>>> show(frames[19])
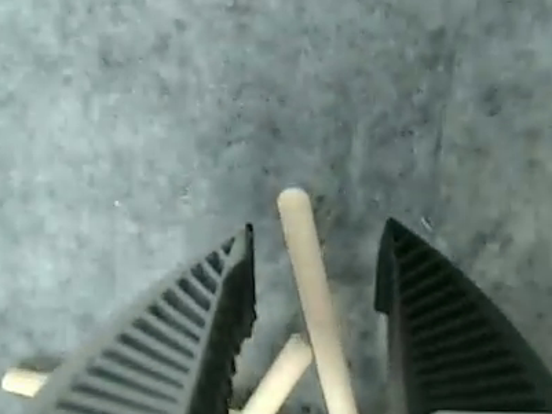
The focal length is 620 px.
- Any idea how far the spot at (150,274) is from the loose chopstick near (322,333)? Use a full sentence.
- The real-world distance between the spot at (150,274) and the loose chopstick near (322,333) is approximately 44 millimeters.
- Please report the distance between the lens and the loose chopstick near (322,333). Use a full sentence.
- Along the camera's viewing axis, the loose chopstick near (322,333) is 131 millimeters out.
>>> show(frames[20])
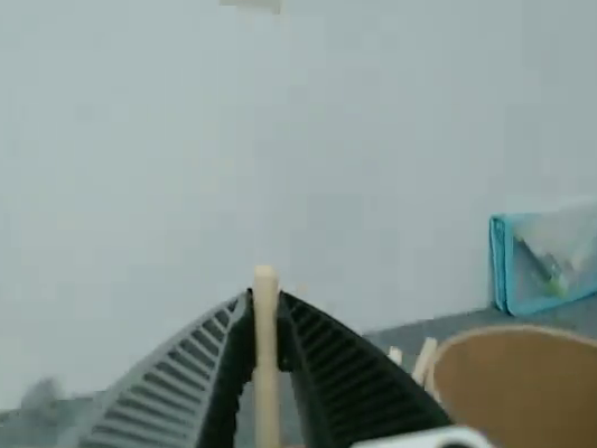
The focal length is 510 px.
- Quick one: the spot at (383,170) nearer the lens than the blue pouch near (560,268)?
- Yes.
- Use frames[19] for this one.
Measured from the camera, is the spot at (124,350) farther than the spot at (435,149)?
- No.
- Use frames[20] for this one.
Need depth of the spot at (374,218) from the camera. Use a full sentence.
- The camera is separated from the spot at (374,218) by 566 millimeters.
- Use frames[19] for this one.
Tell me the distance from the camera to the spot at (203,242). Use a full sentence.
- From the lens, the spot at (203,242) is about 146 millimeters away.
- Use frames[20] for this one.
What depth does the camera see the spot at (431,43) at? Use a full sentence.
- Seen from the camera, the spot at (431,43) lies at a depth of 517 millimeters.
